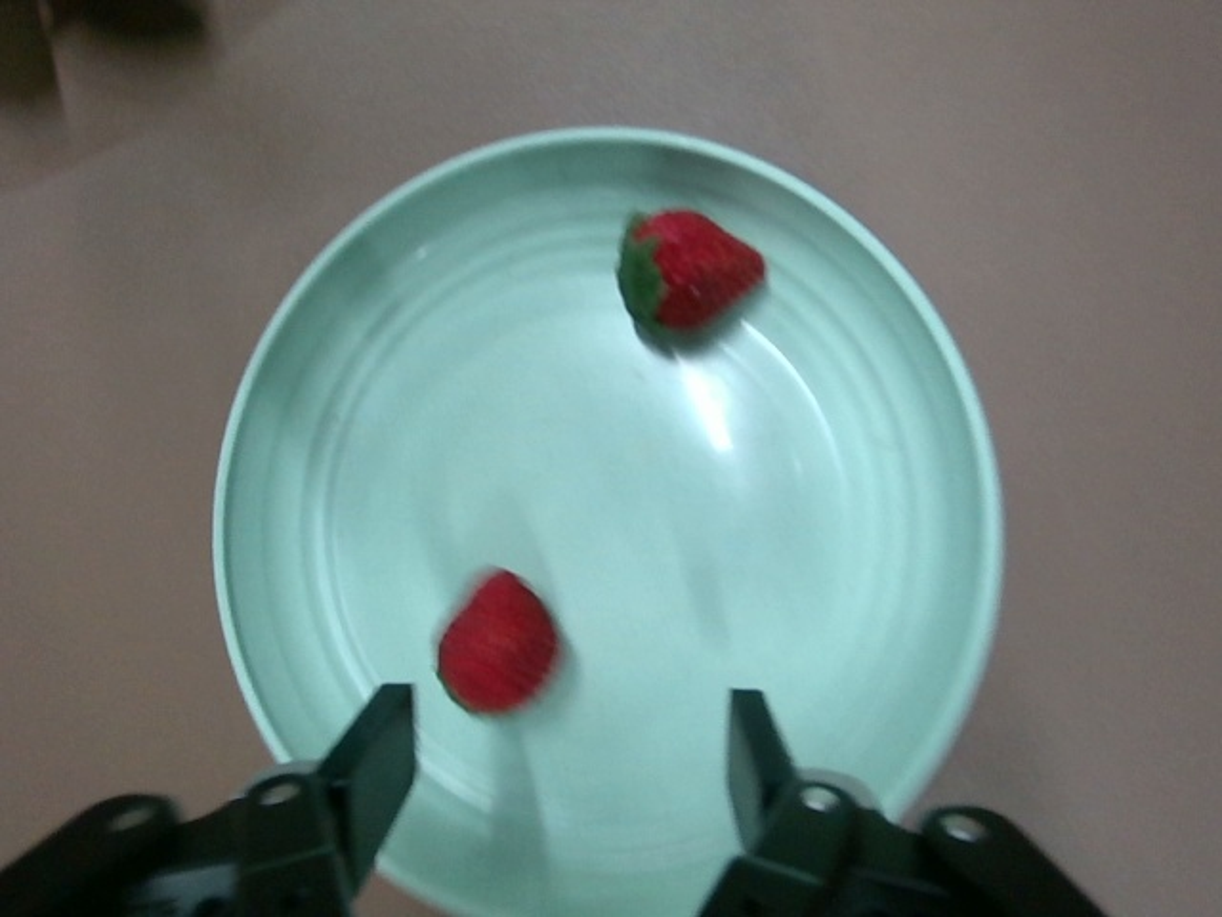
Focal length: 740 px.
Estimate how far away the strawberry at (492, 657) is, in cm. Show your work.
Physical span ≈ 3.3 cm
Edges: (457, 702), (539, 599)
Span in pixels = sqrt((539 - 457)^2 + (702 - 599)^2) = 132 px
Distance from the camera = focal length * physical span / span in pixels = 740 * 3.3 / 132 = 18.5 cm
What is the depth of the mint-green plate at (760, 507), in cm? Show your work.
Physical span ≈ 20.0 cm
Edges: (216, 522), (1001, 522)
Span in pixels = 1001 - 216 = 785 px
Distance from the camera = focal length * physical span / span in pixels = 740 * 20.0 / 785 = 18.9 cm
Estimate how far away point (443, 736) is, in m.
0.202
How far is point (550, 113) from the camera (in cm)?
22.0
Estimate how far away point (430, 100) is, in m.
0.229
